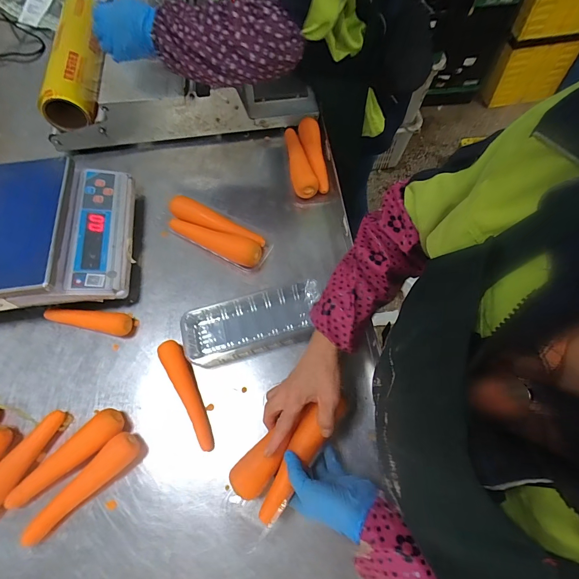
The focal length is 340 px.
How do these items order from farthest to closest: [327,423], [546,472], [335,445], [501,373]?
[335,445] > [327,423] > [501,373] > [546,472]

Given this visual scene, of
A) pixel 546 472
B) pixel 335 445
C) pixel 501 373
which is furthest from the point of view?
pixel 335 445

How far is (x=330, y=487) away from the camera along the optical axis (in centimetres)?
39.5

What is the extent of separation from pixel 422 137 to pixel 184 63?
183.7 cm

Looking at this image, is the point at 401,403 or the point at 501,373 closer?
the point at 501,373

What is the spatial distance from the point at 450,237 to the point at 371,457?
0.372 meters

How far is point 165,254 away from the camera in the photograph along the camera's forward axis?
0.665m

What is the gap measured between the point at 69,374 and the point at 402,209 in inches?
23.26

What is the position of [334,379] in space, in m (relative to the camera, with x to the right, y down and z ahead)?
(0.058, 0.114, 0.429)

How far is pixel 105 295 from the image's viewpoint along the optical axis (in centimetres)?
57.8

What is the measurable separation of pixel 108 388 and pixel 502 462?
1.864 ft

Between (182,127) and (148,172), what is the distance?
0.159m

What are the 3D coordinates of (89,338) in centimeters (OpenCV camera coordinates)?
(-35.6, 8.7, 60.1)

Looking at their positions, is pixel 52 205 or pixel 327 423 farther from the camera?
pixel 52 205

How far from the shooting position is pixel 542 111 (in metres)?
0.231

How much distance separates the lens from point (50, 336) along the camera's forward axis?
1.983ft

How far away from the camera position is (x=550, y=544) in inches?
7.25

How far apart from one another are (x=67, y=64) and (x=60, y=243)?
0.434 metres

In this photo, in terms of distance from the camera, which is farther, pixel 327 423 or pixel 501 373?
pixel 327 423

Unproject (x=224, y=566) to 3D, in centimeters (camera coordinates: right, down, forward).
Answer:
(-8.8, 37.5, 45.7)

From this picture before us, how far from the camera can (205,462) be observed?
51.3 centimetres

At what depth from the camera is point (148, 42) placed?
1.926 feet

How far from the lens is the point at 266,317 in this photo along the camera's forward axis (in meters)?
0.592
